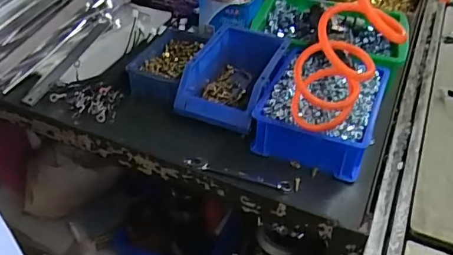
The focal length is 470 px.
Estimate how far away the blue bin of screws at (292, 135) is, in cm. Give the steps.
Edge pixels: (256, 104), (372, 140)
Real span ≈ 16.7 cm
Apparent span = √((372 − 256)² + (140 − 104)²) = 121 px
Depth = focal length × real span ÷ apparent span = 470 × 16.7 ÷ 121 = 64.9 cm
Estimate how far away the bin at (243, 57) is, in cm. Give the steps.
Edge pixels: (250, 29), (207, 123)
Real span ≈ 15.4 cm
Apparent span = √((250 − 207)² + (123 − 29)²) = 103 px
Depth = focal length × real span ÷ apparent span = 470 × 15.4 ÷ 103 = 70.3 cm
